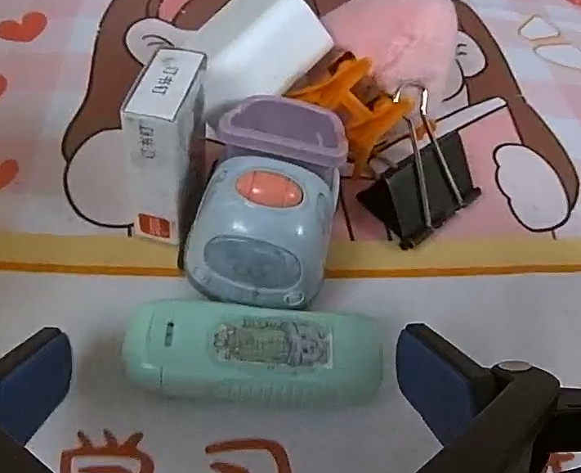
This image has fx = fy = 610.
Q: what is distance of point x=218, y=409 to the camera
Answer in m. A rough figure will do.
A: 0.16 m
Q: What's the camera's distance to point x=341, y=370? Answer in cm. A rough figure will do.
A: 15 cm
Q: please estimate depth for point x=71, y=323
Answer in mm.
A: 169 mm
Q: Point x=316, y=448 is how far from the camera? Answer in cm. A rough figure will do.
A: 16 cm
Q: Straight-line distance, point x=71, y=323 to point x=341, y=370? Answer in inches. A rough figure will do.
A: 3 in
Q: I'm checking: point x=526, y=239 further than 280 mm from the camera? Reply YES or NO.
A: NO
